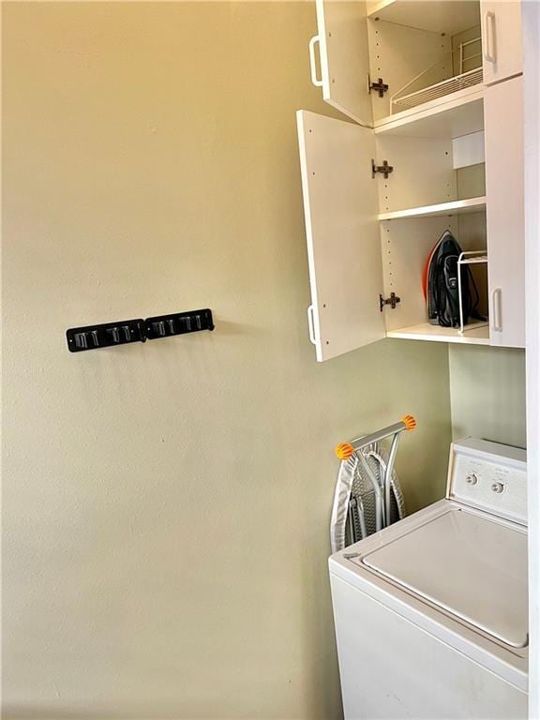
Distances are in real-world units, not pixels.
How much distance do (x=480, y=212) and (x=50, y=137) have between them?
140cm

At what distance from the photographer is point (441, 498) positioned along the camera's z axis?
216 cm

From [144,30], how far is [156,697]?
1718 mm

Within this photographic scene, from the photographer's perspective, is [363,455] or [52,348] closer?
[52,348]

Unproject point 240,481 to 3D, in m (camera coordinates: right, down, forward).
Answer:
(-0.09, 0.36, 1.55)

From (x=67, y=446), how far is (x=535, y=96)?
1.13 m

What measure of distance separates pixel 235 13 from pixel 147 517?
1.36 meters

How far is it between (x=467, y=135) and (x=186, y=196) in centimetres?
101

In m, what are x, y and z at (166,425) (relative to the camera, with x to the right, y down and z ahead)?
(-0.27, 0.17, 1.40)

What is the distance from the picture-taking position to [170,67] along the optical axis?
4.38ft

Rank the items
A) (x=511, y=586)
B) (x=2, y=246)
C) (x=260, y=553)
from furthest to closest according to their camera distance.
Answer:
1. (x=260, y=553)
2. (x=511, y=586)
3. (x=2, y=246)

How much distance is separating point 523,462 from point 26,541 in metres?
1.39

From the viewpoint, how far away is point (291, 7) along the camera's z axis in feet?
4.99

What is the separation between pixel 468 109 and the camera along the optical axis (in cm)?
142

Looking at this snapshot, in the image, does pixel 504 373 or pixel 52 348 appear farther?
pixel 504 373

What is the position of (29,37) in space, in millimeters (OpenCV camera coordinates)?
(-517, -694, 1141)

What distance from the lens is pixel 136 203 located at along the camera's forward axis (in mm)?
1308

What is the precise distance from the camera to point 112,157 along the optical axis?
1267mm

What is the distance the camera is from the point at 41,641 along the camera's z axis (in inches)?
49.1

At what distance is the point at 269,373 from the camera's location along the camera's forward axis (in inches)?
62.6

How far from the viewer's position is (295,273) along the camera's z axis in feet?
5.32

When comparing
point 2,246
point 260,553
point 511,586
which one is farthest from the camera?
point 260,553

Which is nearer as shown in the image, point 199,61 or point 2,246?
point 2,246
